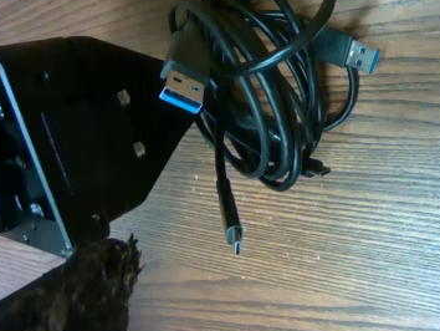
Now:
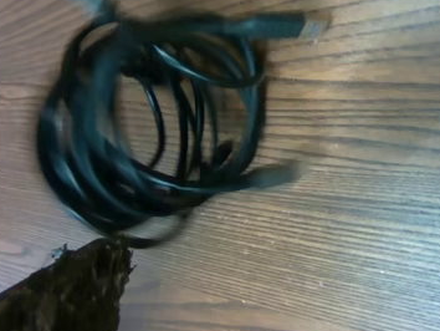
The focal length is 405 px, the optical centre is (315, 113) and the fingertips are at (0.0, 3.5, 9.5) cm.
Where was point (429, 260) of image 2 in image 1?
[422, 230]
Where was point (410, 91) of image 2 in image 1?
[402, 65]
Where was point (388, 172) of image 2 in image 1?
[381, 145]
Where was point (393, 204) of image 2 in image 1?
[387, 177]
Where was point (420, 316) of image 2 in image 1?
[415, 284]
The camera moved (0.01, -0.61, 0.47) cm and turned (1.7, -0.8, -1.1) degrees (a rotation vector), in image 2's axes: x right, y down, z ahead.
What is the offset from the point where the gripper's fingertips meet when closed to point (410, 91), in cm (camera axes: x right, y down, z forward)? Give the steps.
Match in image 1: (402, 65)
Lens distortion: small
Corrected for the turn = (402, 65) rotated by (-1.7, 0.8, 1.1) degrees = (408, 79)
Disparity in y = 79 − 91 = -12 px
Pixels from centre = 79 − 113 = -34 px
Depth = (focal length × move down − pixels from centre × move ahead) / disparity = (405 × (-0.61) − (-34) × 0.47) / (-12) = (-247.05 − (-15.98)) / (-12) = -231.07 / (-12) = 19.3 cm
Right of the camera = (x − centre x) × depth / focal length = (410 − 315) × 19.3 / 405 = 4.5 cm
Down from the camera = (y − centre y) × depth / focal length = (91 − 113) × 19.3 / 405 = -1.0 cm
Offset = (right, down, depth) − fingertips = (4.5, -1.0, 19.3) − (0.0, 3.5, 9.5) = (4.5, -4.5, 9.8) cm
Between the fingers? no
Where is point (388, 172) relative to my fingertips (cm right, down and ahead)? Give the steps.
Match in image 1: (381, 145)
Lens distortion: small
Corrected for the turn = (381, 145) rotated by (-1.7, 0.8, 1.1) degrees = (386, 159)
Disparity in y = 159 − 172 = -13 px
Pixels from centre = 159 − 113 = 46 px
Depth = (focal length × move down − pixels from centre × move ahead) / disparity = (405 × (-0.61) − 46 × 0.47) / (-13) = (-247.05 − 21.62) / (-13) = -268.67 / (-13) = 20.7 cm
Right of the camera = (x − centre x) × depth / focal length = (388 − 315) × 20.7 / 405 = 3.7 cm
Down from the camera = (y − centre y) × depth / focal length = (172 − 113) × 20.7 / 405 = 3.0 cm
Offset = (right, down, depth) − fingertips = (3.7, 3.0, 20.7) − (0.0, 3.5, 9.5) = (3.7, -0.5, 11.2) cm
Between the fingers? no
